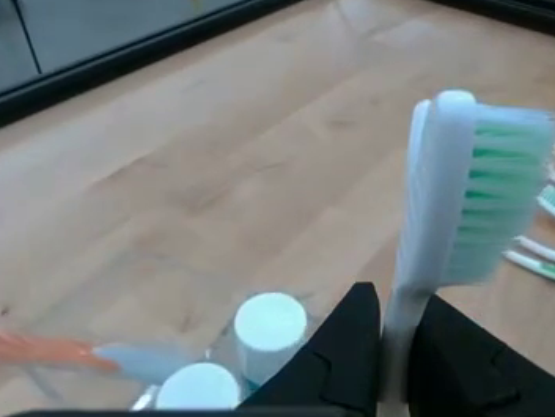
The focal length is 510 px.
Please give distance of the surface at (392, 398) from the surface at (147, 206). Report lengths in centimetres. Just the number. 28.0
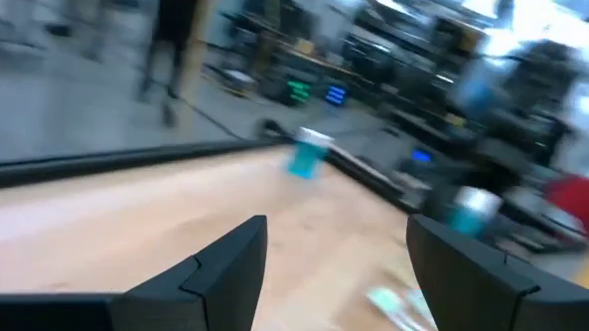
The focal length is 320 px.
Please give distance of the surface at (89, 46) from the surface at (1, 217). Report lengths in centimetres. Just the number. 408.1
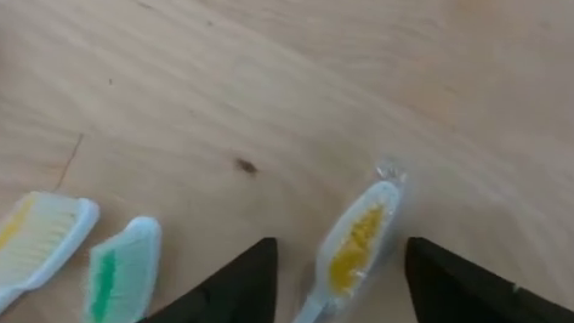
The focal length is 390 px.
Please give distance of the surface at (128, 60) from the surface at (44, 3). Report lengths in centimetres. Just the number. 2.7
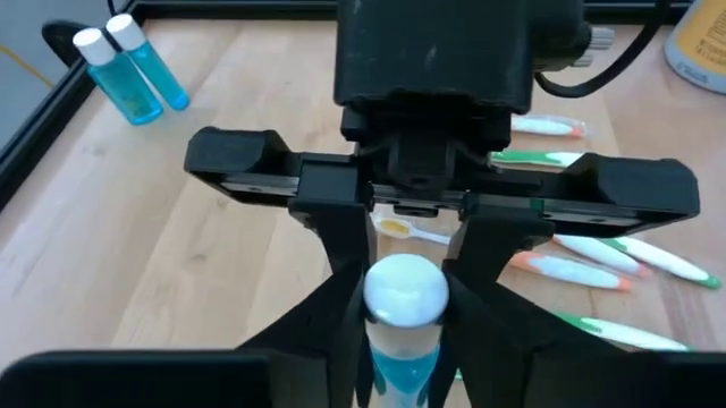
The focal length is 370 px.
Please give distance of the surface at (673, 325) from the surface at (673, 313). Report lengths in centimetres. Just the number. 0.9
